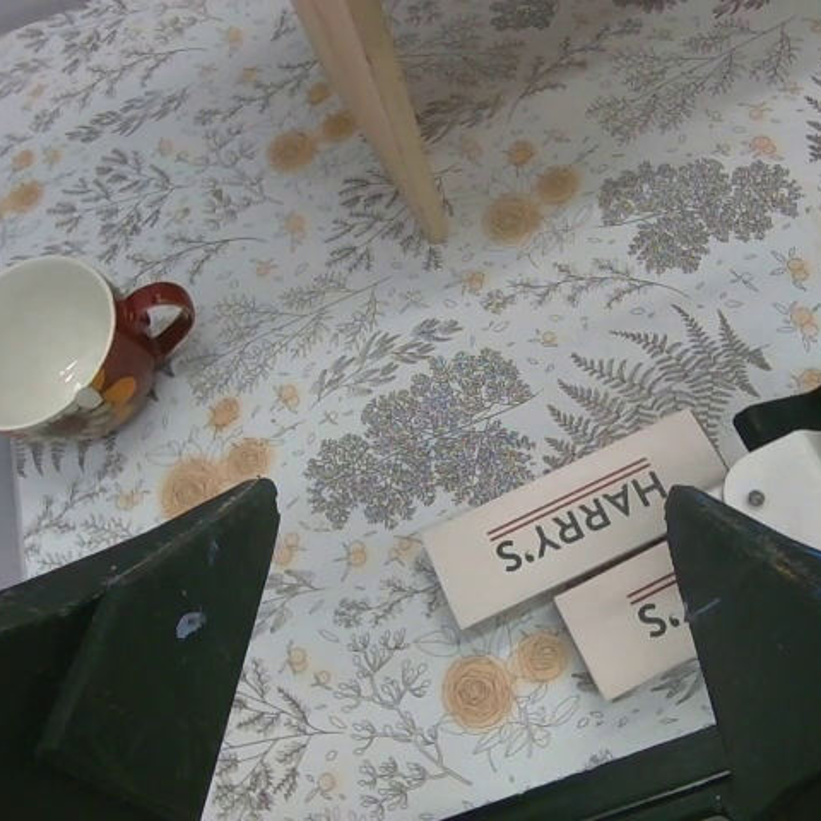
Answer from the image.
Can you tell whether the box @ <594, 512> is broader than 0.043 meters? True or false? true
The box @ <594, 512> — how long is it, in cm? about 16.4 centimeters
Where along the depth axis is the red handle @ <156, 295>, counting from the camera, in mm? about 396 millimeters
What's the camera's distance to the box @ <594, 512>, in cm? about 36.0 centimeters
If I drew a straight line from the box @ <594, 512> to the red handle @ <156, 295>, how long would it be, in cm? about 28.4 centimeters
